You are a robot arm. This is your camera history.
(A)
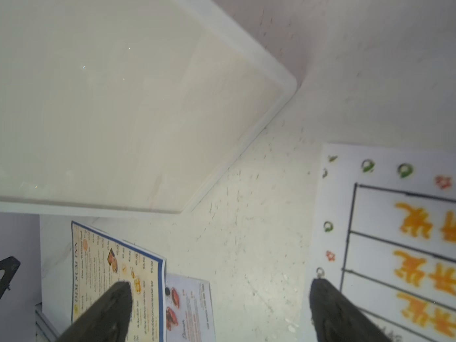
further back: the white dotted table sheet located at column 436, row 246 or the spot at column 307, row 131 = spot at column 307, row 131
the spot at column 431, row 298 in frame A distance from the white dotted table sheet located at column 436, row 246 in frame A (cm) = 2.7
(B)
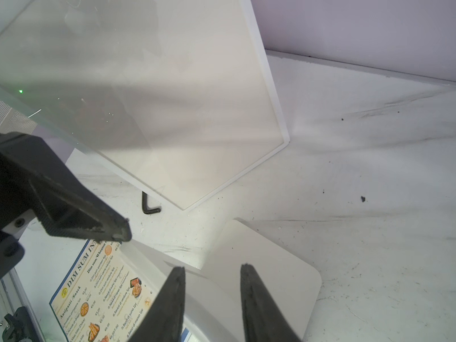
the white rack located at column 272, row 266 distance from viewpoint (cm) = 29.5
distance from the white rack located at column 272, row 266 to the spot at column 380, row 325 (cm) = 12.9
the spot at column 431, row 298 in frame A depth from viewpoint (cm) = 12.9
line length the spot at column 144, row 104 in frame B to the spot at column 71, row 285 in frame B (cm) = 43.1
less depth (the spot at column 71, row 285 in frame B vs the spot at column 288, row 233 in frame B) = spot at column 288, row 233 in frame B
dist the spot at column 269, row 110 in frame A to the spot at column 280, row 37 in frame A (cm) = 5.7
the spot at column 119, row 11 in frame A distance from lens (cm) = 8.2
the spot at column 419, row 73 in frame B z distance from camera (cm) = 32.2
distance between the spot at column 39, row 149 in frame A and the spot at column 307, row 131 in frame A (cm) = 16.8
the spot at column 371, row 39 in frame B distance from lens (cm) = 31.1
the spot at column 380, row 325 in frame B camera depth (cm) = 24.9
